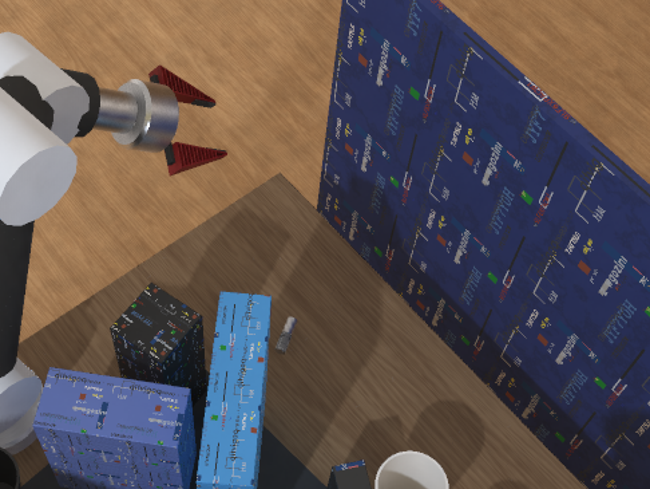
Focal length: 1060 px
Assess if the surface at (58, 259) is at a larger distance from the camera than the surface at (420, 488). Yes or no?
Yes
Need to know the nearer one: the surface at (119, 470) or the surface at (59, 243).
surface at (119, 470)
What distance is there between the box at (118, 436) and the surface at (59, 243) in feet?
4.8
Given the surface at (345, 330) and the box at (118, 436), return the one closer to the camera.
box at (118, 436)
